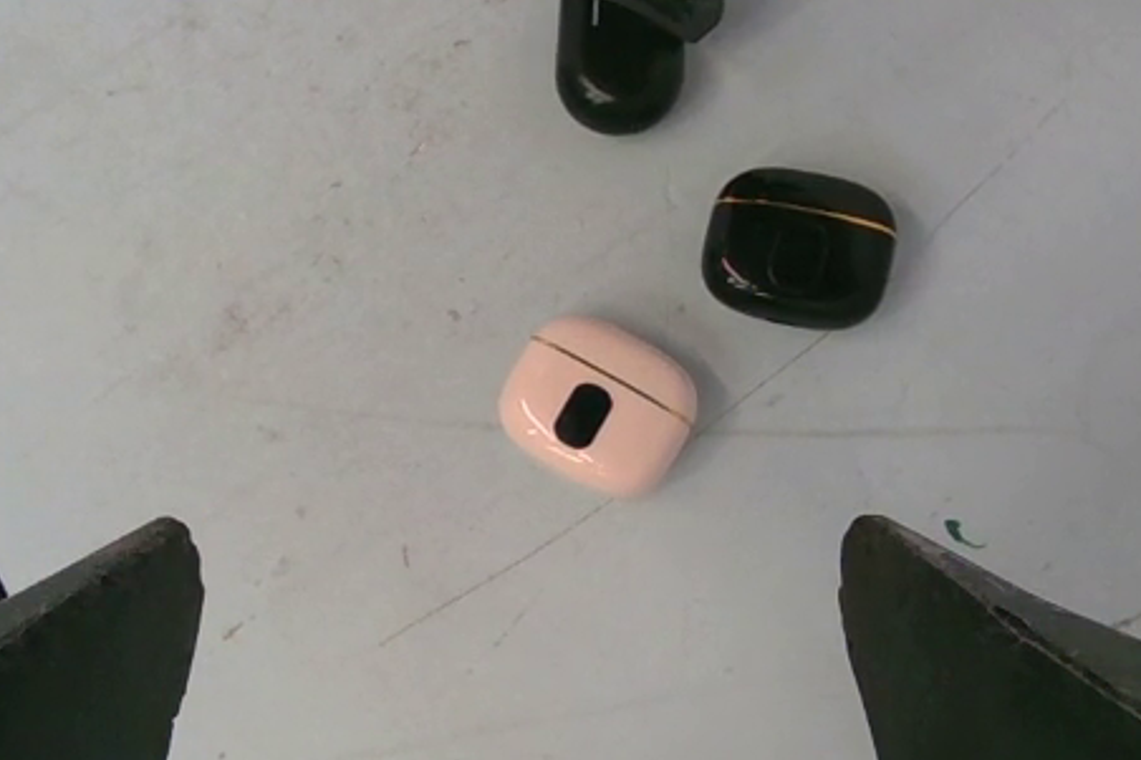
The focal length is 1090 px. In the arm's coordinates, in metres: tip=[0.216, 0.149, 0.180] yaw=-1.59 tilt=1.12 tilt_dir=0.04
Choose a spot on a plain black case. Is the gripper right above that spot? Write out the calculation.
Plain black case: pixel (622, 74)
Going straight down, the gripper lands at: (597, 606)
Gap right in the image ≈ 0.014 m
Gap up in the image ≈ 0.156 m
Image right, in the arm's axes = (cos(yaw), sin(yaw)) = (cos(-1.59), sin(-1.59)) = (-0.019, -1.000)
Image up, in the arm's axes = (-sin(yaw), cos(yaw)) = (1.000, -0.019)
Move = gap right · image right + gap up · image up = 0.014 · (-0.019, -1.000) + 0.156 · (1.000, -0.019) = (0.156, -0.017) m
Goal = tip + move = (0.216, 0.149) + (0.156, -0.017) = (0.372, 0.132) m
Length of the move = √(0.156² + (-0.017)²) = 0.157 m
Lined up (within 0.02 m)? 0.157 ≥ 0.02, so no
